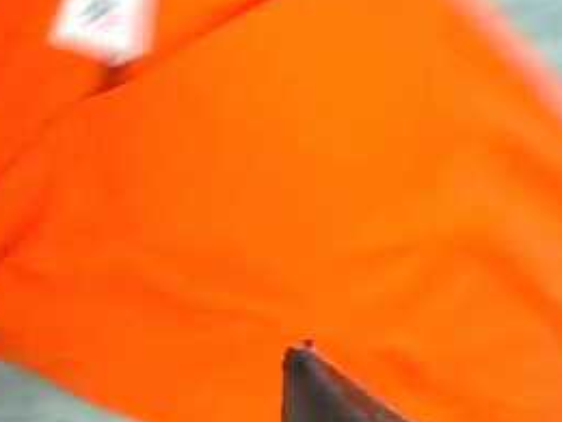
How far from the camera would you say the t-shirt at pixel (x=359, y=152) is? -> Maybe 367 millimetres.
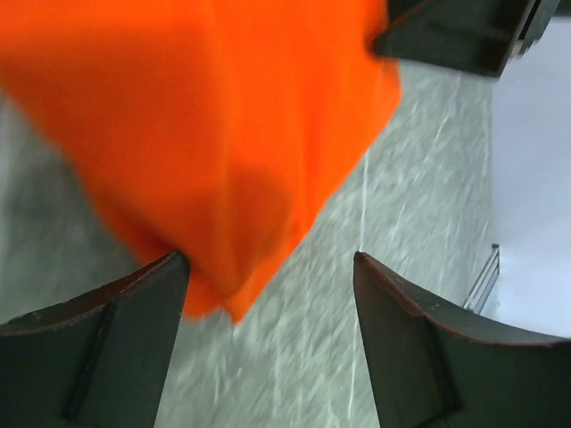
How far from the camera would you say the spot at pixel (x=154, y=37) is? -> Maybe 143 millimetres.
